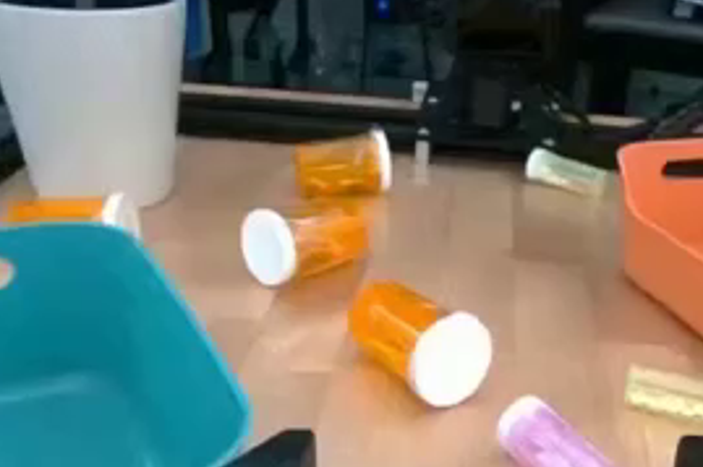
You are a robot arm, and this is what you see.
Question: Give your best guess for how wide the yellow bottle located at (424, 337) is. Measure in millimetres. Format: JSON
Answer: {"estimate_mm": 41}

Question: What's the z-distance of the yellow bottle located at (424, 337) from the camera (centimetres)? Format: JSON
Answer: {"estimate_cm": 41.0}

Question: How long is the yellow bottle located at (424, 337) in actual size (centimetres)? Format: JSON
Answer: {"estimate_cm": 7.8}

